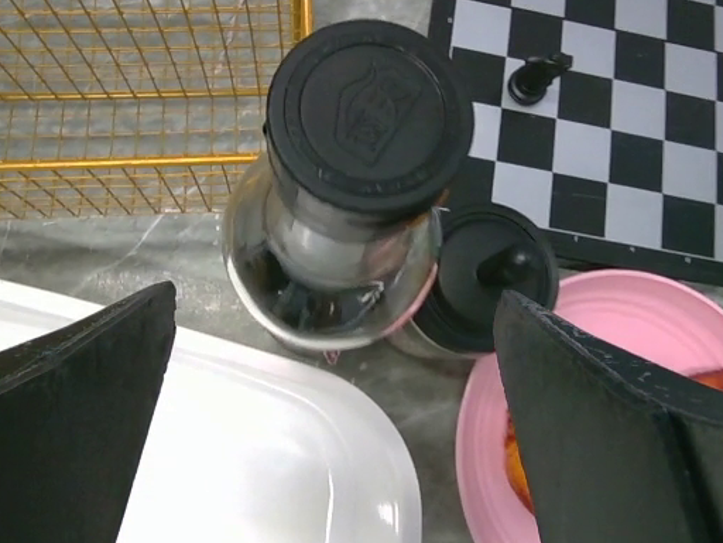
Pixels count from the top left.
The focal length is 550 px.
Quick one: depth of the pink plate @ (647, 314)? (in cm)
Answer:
33.0 centimetres
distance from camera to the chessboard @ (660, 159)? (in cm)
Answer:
34.2 centimetres
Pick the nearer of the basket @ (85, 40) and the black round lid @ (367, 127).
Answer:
the black round lid
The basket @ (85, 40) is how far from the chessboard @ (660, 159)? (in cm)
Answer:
36.6 centimetres
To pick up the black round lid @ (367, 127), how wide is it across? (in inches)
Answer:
1.2 inches
